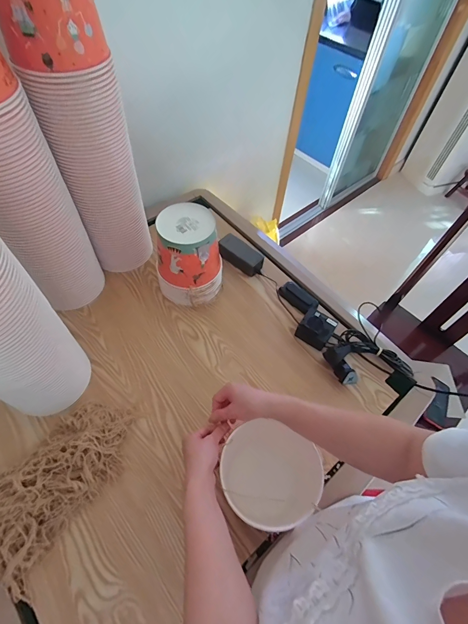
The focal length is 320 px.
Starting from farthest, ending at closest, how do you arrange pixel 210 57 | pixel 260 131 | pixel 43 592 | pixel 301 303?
pixel 260 131
pixel 210 57
pixel 301 303
pixel 43 592

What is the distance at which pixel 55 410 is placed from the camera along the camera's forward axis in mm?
650

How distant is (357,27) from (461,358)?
2.234m

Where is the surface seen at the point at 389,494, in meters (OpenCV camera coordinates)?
(0.158, 0.185, 0.328)

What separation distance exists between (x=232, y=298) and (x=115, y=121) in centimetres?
46.4

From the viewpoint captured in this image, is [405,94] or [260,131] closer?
[260,131]

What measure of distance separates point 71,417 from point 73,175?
485 millimetres

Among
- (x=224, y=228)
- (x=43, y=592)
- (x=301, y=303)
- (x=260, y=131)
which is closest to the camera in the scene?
(x=43, y=592)

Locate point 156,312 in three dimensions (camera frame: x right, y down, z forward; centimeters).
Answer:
(-19.4, 0.2, 81.4)

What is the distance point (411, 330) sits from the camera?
4.333 feet

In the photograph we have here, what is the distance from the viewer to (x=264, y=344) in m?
0.781

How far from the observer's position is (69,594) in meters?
0.516

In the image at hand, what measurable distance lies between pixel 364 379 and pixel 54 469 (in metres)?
0.656

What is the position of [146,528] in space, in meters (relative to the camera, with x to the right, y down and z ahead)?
(-0.154, 0.381, 0.571)

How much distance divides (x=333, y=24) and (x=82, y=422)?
2.817 metres

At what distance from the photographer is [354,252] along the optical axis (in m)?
2.252

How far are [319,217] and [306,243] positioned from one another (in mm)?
248

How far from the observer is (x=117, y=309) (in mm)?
811

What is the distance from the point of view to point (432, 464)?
36.1 centimetres

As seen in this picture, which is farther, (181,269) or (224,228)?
(224,228)

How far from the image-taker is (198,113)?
4.314 ft

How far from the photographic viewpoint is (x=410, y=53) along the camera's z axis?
74.09 inches

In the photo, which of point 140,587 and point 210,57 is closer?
point 140,587
